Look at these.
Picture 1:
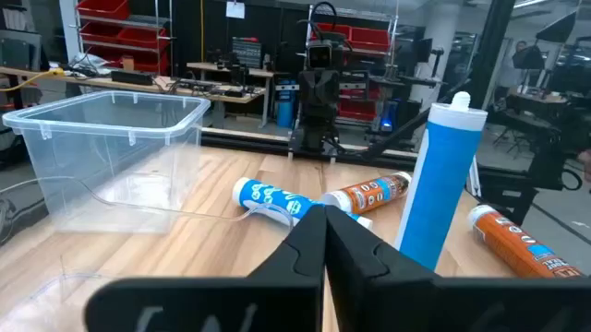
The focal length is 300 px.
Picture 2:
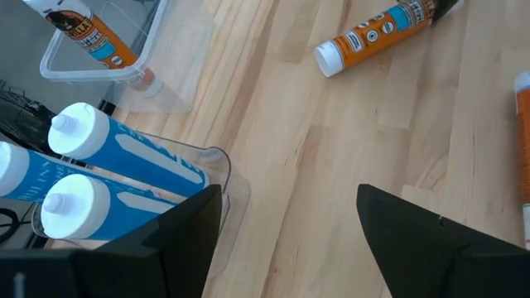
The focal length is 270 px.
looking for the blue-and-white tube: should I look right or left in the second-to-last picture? right
